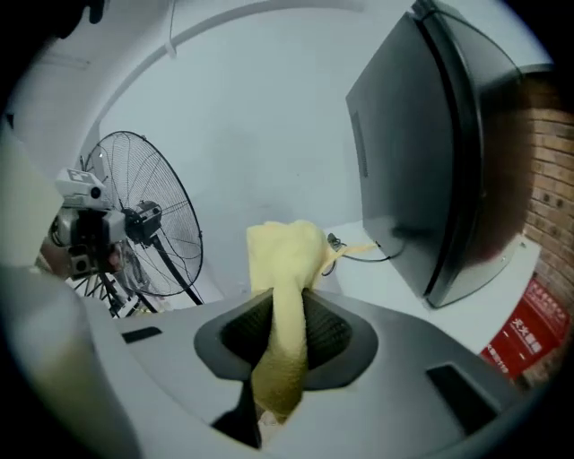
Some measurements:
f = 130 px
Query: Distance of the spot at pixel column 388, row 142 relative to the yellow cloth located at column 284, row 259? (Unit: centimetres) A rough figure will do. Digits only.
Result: 31
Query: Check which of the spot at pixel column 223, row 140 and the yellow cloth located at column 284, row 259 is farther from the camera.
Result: spot at pixel column 223, row 140
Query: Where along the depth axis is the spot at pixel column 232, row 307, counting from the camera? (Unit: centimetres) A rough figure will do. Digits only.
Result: 7
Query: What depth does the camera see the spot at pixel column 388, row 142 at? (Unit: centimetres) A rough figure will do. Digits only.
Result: 22
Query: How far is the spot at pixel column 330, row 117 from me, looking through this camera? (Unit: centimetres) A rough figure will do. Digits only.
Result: 53
